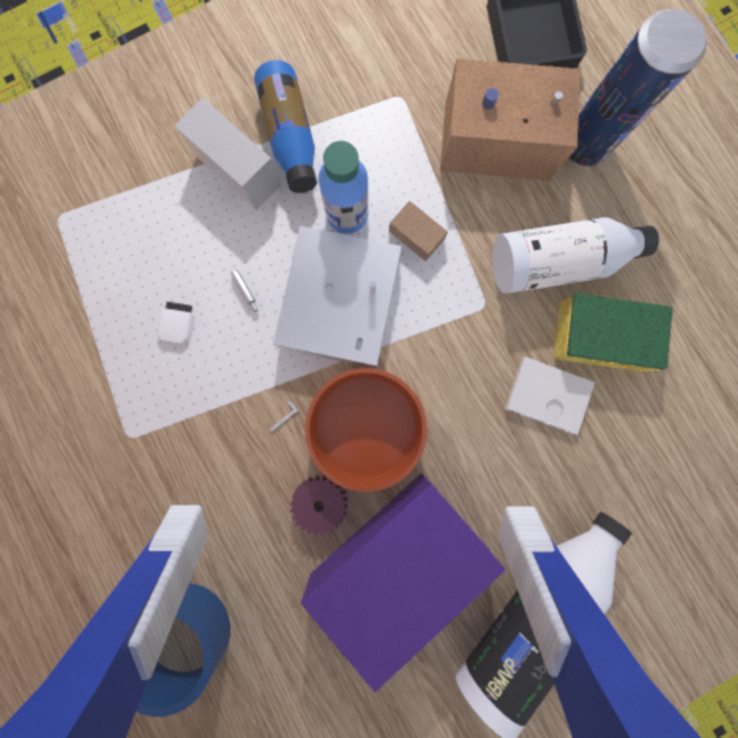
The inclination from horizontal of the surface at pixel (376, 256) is 0 deg.
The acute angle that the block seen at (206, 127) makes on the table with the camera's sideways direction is 42 deg.
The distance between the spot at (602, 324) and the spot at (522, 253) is 11 cm.
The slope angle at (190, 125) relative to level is 1 deg.
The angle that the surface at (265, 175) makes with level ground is 90 deg.
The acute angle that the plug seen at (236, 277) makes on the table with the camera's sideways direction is 59 deg.
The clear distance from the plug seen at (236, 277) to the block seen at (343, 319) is 3 cm.
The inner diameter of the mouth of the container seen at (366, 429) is 10 cm.
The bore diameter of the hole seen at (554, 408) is 2 cm.
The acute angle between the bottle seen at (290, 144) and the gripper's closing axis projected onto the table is 75 deg.
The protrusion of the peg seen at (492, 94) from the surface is 1 cm.
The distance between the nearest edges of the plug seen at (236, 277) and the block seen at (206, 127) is 7 cm.
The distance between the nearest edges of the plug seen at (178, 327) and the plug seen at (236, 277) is 5 cm.
